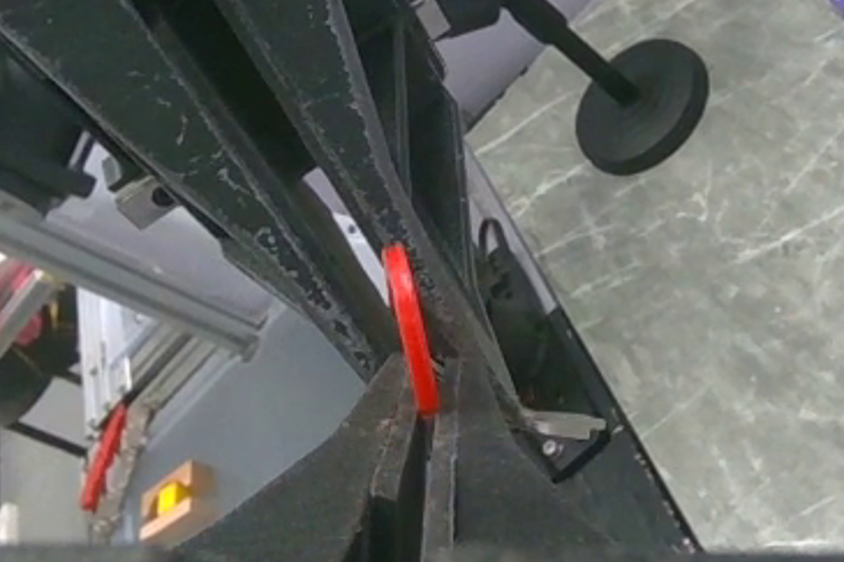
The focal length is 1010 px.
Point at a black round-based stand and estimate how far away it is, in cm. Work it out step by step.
Pixel: (637, 130)
Edge pixels: (594, 166), (690, 51)
Size in the image = √((690 − 594)² + (166 − 51)²) = 150 px
True size ≈ 10.8 cm
Distance = focal length × true size ÷ size in the image = 1010 × 10.8 ÷ 150 = 72.7 cm
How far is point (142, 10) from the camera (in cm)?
15.3
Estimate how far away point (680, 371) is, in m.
0.633
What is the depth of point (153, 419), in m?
1.057
